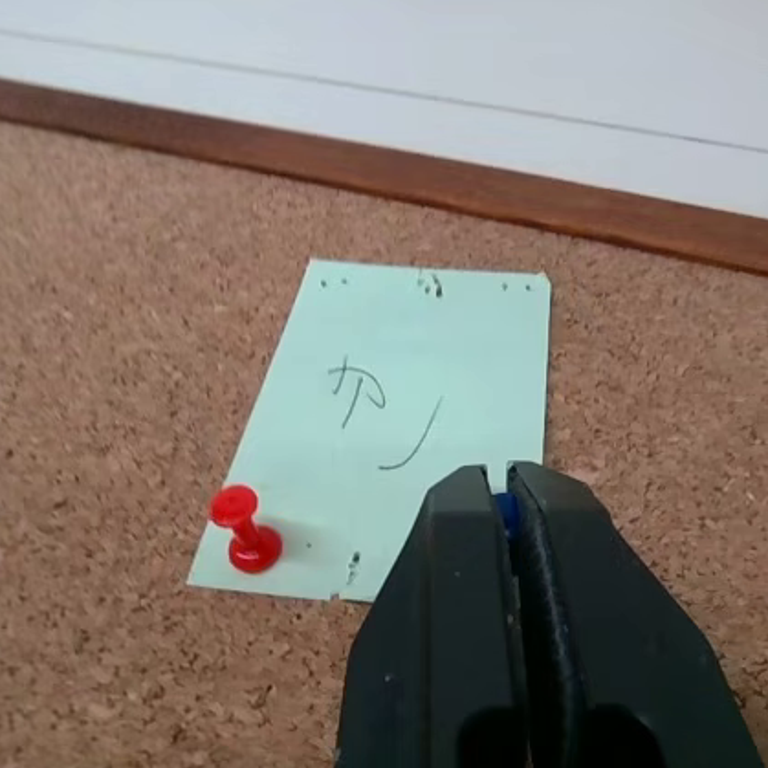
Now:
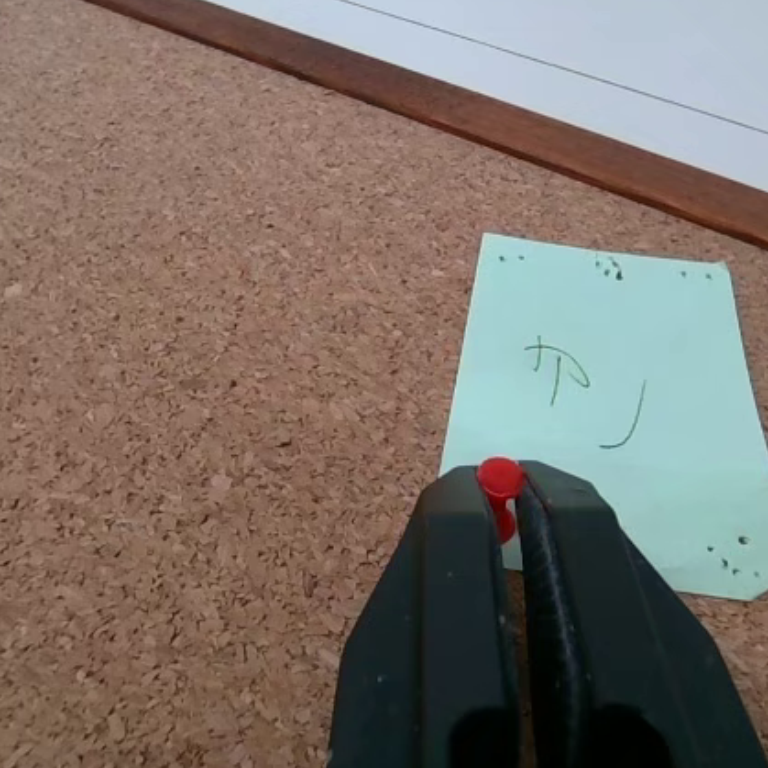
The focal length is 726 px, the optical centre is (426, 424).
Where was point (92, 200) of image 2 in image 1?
out of view
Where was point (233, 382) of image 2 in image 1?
[10, 451]
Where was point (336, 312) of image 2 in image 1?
[117, 364]
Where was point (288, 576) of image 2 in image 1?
[59, 636]
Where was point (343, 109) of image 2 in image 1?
[132, 162]
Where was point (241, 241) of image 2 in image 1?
[23, 310]
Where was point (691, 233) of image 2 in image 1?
[473, 227]
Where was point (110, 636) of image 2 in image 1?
out of view
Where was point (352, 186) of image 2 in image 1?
[138, 237]
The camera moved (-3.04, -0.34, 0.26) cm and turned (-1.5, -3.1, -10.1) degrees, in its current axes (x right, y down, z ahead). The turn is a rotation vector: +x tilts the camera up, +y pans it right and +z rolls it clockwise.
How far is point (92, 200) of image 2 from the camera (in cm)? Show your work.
Match in image 1: out of view, so can't triangulate
Depth by eye ~ 15.0 cm
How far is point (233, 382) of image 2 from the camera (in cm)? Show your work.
Match in image 1: (10, 451)
Lens distortion: small
With the camera's turn undone = (10, 451) rotated by (1.5, 3.1, 10.1) degrees = (64, 364)
Disparity in x = 64 - 233 = -169 px
Pixels from centre = 64 - 426 = -362 px
Depth = (focal length * move right - pixels from centre * move ahead) / disparity = (726 * (-3.04) - (-362) * 0.26) / (-169) = (-2207.04 - (-94.12)) / (-169) = -2112.92 / (-169) = 12.5 cm
